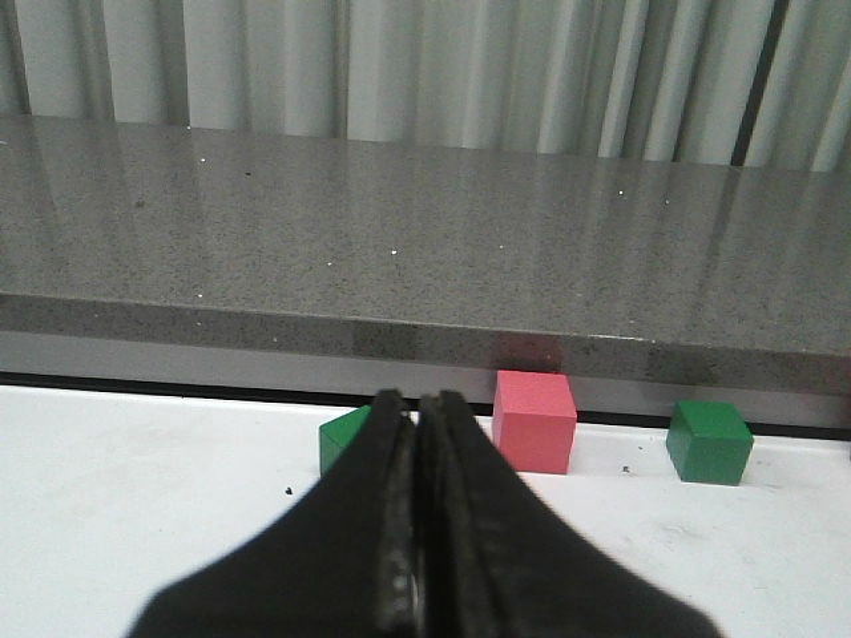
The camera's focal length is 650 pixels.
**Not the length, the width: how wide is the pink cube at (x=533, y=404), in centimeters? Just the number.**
6

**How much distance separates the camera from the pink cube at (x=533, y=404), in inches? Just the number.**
21

